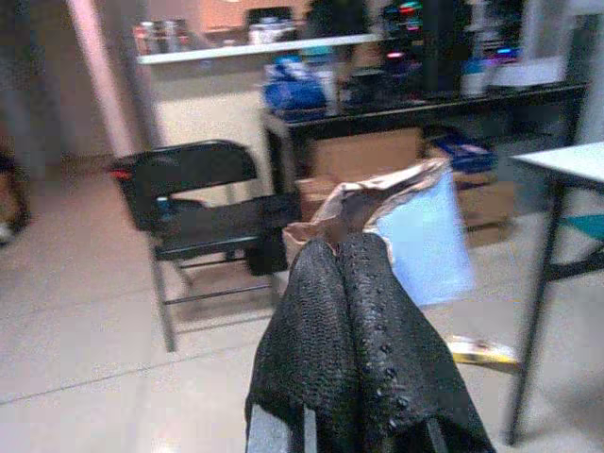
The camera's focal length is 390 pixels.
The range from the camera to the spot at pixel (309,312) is 6.7 centimeters.
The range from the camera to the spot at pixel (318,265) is 8.0 centimeters.
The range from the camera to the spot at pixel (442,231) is 13.0 centimeters.
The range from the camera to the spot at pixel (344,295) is 7.2 centimeters.
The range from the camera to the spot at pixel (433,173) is 12.3 centimeters.
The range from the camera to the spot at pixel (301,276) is 7.7 centimeters.
